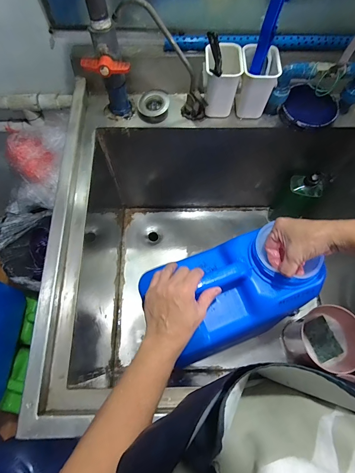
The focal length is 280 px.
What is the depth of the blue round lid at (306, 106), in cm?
62.6
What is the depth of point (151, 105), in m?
0.621
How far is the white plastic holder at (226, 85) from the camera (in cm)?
59.3
